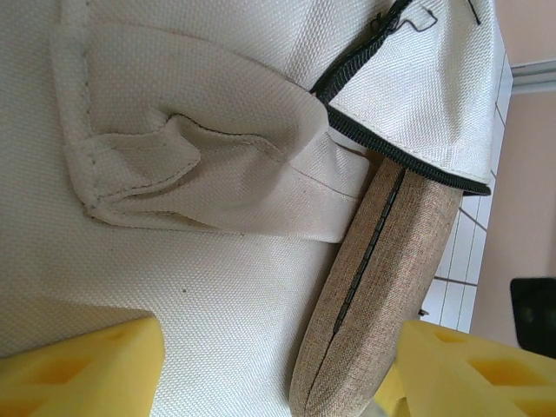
From this vantage point, how far off is the spot at column 247, row 261? Give it in inches. Leave out the unit. Answer: 4.6
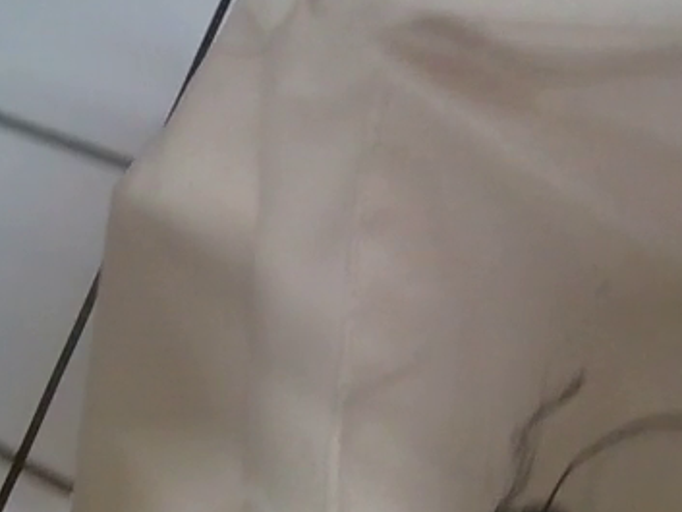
From this vantage point, how far off is the spot at column 563, row 404? Give it in inches. Leave out the unit. Answer: 7.1
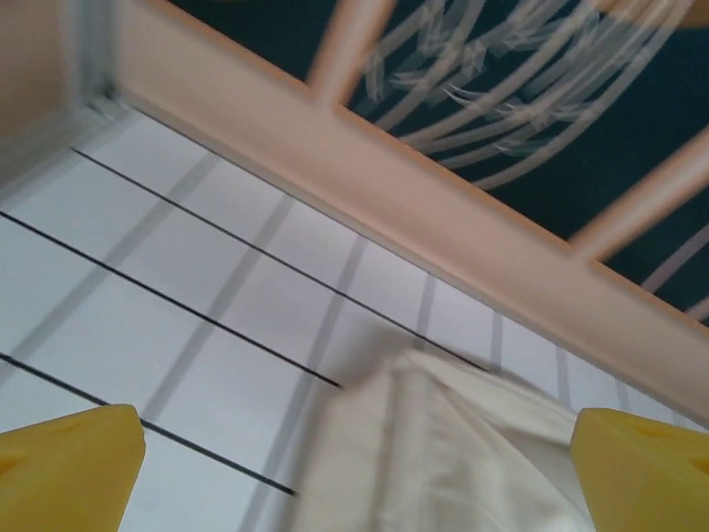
From this vantage point, how far off is the spot at column 390, row 273? Give it in inches. Leave out the unit. Answer: 20.4
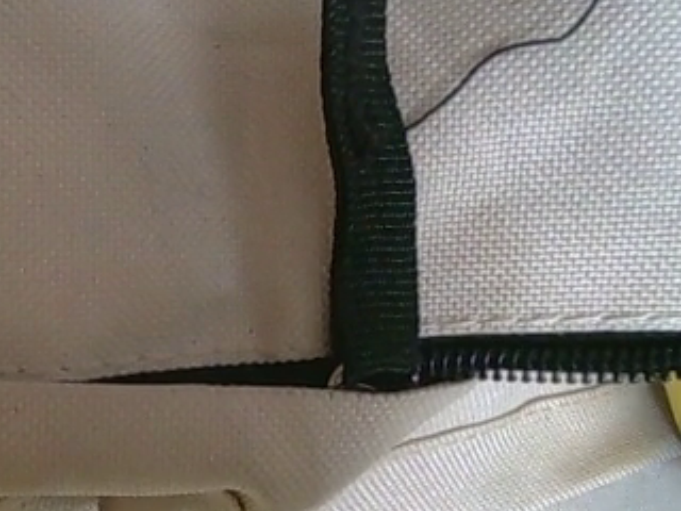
From this vantage point, how far off is the spot at column 184, row 480? Give it in inches. Leave out the unit. Answer: 3.9
